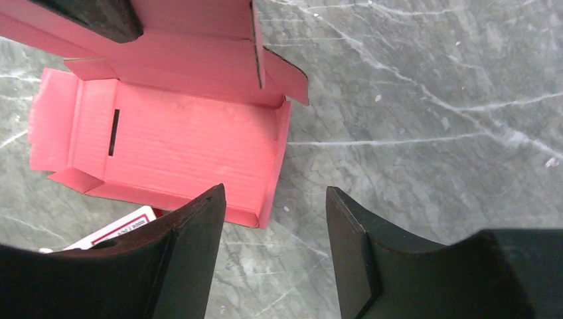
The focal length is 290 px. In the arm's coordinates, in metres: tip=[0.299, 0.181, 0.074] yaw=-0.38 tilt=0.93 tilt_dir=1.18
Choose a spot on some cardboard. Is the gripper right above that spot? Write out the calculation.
Cardboard: at (159, 124)
Going straight down, the gripper lands at: (278, 189)
Gap right in the image: about -0.088 m
Gap up in the image: about 0.048 m
Image right, in the arm's axes = (cos(yaw), sin(yaw)) = (cos(-0.38), sin(-0.38)) = (0.929, -0.371)
Image up, in the arm's axes = (-sin(yaw), cos(yaw)) = (0.371, 0.929)
Move = gap right * image right + gap up * image up = -0.088 * (0.929, -0.371) + 0.048 * (0.371, 0.929) = (-0.064, 0.077) m
New position = tip + move = (0.299, 0.181) + (-0.064, 0.077) = (0.235, 0.258) m
Length of the move = sqrt((-0.064)^2 + 0.077^2) = 0.100 m
Lined up (within 0.02 m)? 0.100 >= 0.02, so no
